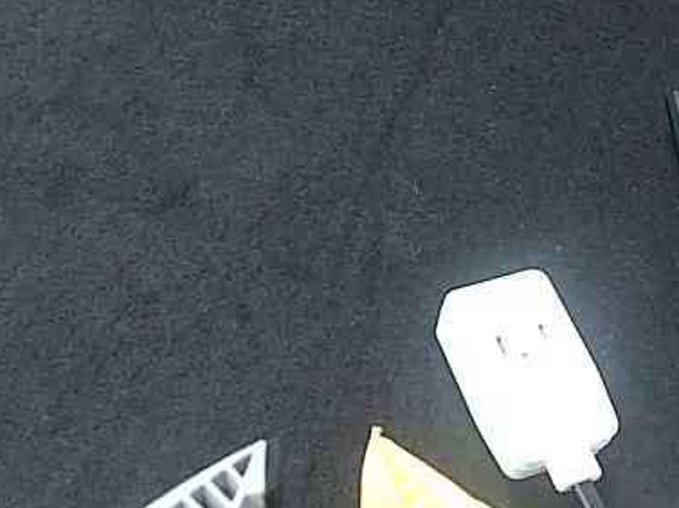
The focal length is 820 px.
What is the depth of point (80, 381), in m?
0.222
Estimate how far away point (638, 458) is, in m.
0.213
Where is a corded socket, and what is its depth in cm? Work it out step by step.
Position in the image: (523, 366)
Opposite edges: (484, 281), (576, 483)
Size in the image = sqrt((576 - 484)^2 + (483 - 281)^2) = 222 px
True size ≈ 5.5 cm
Depth = focal length * true size / size in the image = 820 * 5.5 / 222 = 20.3 cm
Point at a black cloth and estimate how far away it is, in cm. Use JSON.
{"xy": [130, 186], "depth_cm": 25.2}
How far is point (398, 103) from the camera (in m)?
0.269
